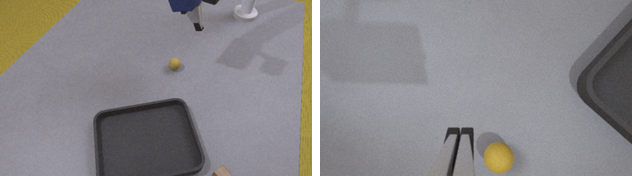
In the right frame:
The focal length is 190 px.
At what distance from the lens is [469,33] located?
272mm

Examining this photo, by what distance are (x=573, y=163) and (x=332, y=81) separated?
36.6 centimetres

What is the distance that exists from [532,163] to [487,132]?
73 mm

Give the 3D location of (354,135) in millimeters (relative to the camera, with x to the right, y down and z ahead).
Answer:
(-179, 70, 277)

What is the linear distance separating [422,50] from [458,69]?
61 millimetres

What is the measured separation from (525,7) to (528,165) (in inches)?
8.68

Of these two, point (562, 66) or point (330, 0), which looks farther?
point (330, 0)

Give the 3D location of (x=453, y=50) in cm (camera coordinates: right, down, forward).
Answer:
(-3.3, -5.5, 27.3)

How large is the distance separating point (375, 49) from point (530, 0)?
0.785 ft

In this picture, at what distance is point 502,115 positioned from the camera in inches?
10.32

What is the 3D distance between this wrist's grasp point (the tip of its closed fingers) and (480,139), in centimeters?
16.1

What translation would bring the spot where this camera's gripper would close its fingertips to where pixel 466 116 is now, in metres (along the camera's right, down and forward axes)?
(-0.004, 0.011, 0.158)

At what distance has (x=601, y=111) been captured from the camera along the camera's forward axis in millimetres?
236

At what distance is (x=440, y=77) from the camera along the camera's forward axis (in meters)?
0.272

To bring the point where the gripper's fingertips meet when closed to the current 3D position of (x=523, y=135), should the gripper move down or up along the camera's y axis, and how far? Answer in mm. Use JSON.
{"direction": "down", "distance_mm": 35}

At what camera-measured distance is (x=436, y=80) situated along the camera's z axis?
0.893 ft

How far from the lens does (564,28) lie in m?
0.262

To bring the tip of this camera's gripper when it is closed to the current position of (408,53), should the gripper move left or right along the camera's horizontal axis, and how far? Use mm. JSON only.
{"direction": "left", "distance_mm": 92}

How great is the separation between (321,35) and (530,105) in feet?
1.088

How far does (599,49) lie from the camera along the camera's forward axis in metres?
0.257

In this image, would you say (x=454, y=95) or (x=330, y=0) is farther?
(x=330, y=0)

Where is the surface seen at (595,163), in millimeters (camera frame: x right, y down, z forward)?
(159, 100, 249)

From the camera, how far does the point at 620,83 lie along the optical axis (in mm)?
250

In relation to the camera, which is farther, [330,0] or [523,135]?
[330,0]

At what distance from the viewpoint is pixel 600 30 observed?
0.258 meters
